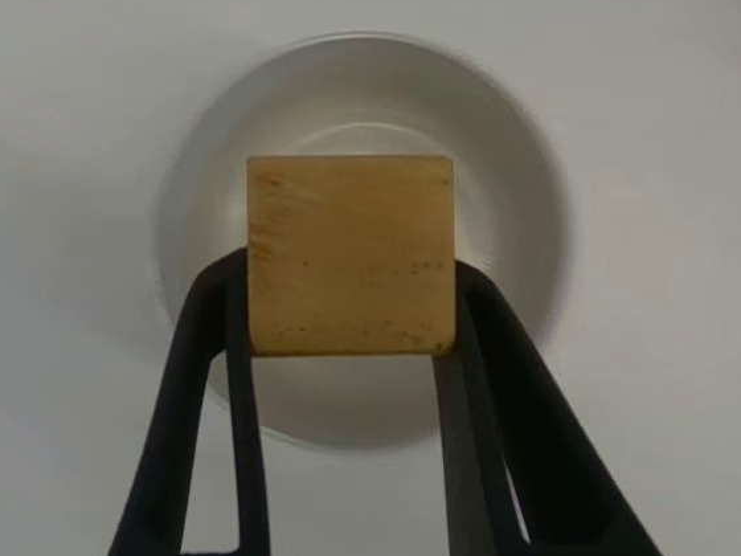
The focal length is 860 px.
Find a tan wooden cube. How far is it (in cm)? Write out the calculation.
Position in the image: (349, 249)
Endpoints: (351, 155), (351, 355)
Apparent size = 355 - 155 = 200 px
True size ≈ 2.6 cm
Distance = focal length * true size / apparent size = 860 * 2.6 / 200 = 11.2 cm
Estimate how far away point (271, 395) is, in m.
0.25
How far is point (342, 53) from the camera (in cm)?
23.8
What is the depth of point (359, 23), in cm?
28.6
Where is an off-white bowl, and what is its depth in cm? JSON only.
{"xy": [531, 176], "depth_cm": 23.7}
